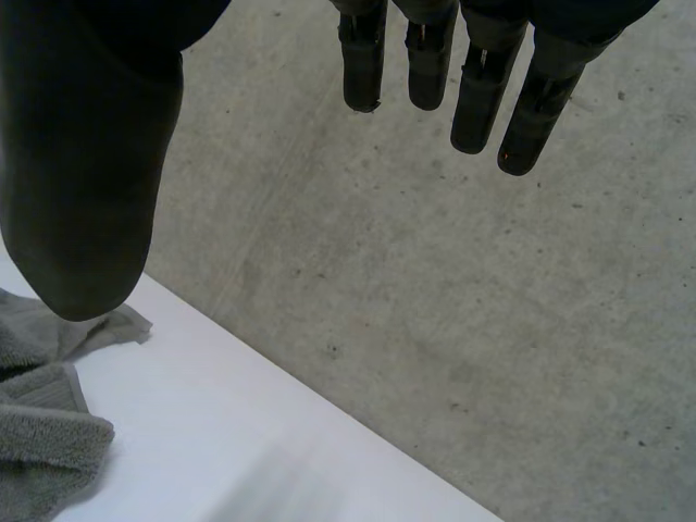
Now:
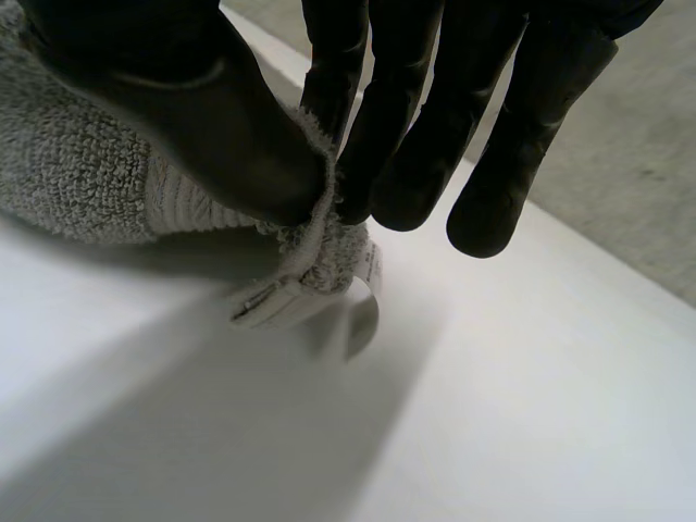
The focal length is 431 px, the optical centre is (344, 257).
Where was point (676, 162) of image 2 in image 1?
[475, 398]
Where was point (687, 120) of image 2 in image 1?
[476, 365]
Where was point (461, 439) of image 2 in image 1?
out of view
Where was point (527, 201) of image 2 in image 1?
[365, 427]
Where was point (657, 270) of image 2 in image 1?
[476, 489]
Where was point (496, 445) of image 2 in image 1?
out of view
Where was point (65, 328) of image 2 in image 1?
out of view
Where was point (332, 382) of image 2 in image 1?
out of view
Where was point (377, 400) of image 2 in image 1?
out of view
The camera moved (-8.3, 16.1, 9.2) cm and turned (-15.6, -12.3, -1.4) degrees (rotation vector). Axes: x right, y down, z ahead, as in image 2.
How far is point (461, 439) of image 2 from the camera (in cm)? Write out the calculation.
In image 1: out of view, so can't triangulate
Estimated depth ~ 17.4 cm
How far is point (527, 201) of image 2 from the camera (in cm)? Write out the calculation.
In image 1: (365, 427)
Lens distortion: small
Without the rotation = (365, 427) rotated by (15.6, 12.3, 1.4) degrees = (453, 306)
Parallax in y = 306 - 201 = 105 px
Pixels from centre = 306 - 257 = 49 px
Depth = (focal length * move down - pixels from centre * move ahead) / parallax = (431 * 16.1 - 49 * 9.2) / 105 = (6939.1 - 450.8) / 105 = 6488.3 / 105 = 61.8 cm
